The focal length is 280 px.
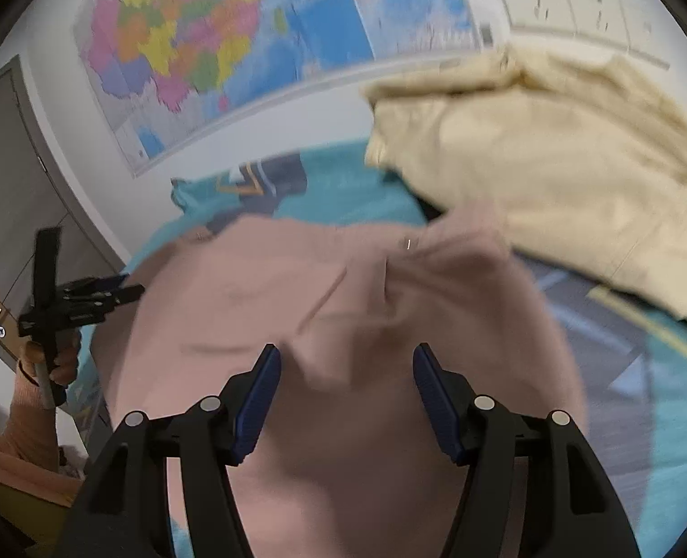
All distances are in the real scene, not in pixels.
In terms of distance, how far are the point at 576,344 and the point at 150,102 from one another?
30.74 inches

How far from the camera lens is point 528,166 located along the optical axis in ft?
0.477

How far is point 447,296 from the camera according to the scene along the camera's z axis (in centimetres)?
14.3

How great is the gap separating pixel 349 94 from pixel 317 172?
13.3 centimetres

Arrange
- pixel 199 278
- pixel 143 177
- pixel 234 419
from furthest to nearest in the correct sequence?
pixel 143 177 → pixel 199 278 → pixel 234 419

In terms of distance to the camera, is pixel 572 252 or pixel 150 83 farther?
pixel 150 83

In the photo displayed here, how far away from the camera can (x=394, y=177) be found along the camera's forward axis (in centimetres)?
33.9

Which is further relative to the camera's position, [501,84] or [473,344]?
[501,84]

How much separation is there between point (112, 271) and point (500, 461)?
5.162ft

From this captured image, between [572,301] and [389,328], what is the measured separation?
0.450ft

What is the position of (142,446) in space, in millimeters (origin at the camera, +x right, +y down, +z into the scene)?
(-54, 44, 50)

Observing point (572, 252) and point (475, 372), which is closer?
point (475, 372)

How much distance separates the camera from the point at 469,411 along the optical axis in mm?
70

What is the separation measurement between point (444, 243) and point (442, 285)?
2.9 centimetres

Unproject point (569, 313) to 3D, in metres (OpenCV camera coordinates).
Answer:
(0.153, 0.023, 0.143)

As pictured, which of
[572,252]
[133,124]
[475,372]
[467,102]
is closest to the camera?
[475,372]

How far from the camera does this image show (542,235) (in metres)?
0.153

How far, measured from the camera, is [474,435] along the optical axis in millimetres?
63

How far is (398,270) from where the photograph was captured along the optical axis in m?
0.169

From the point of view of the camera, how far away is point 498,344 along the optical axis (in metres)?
0.112

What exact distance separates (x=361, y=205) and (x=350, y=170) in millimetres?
97

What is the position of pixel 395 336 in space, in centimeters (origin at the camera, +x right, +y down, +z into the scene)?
(2.6, 2.9, 13.5)

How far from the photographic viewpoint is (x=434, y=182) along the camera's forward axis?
8.15 inches
